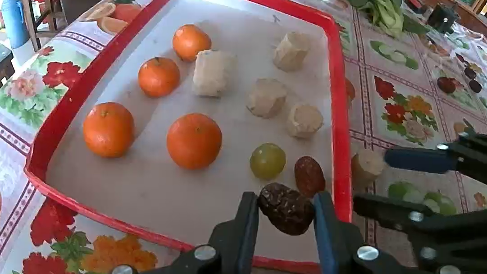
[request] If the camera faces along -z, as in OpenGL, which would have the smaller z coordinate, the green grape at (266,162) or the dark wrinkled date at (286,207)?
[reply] the green grape
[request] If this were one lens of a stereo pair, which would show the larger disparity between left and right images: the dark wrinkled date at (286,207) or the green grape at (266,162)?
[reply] the dark wrinkled date
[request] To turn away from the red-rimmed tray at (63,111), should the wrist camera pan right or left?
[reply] right
